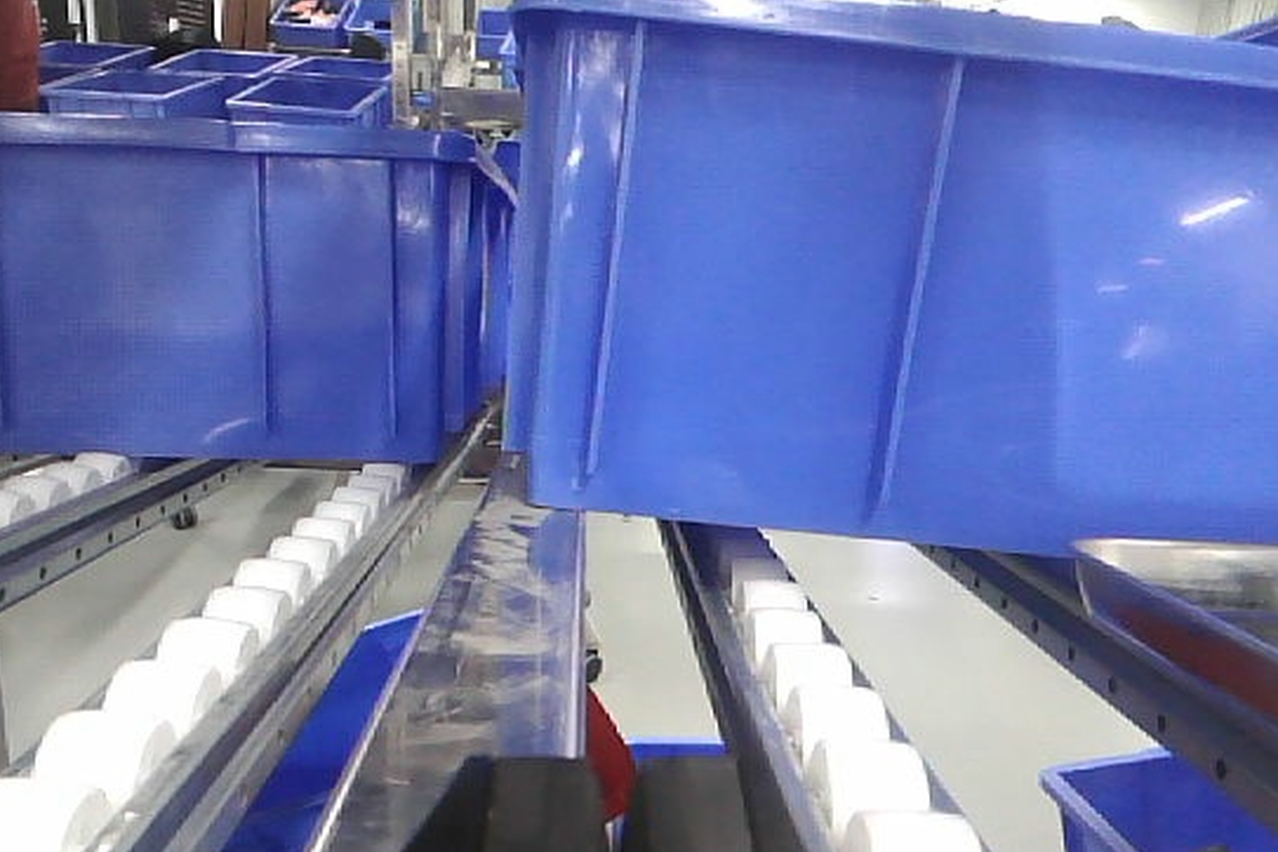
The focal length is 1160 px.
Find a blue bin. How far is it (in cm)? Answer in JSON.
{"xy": [130, 285], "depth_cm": 58.7}
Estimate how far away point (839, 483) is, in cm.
40.7
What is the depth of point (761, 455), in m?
0.403
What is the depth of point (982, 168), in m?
0.369
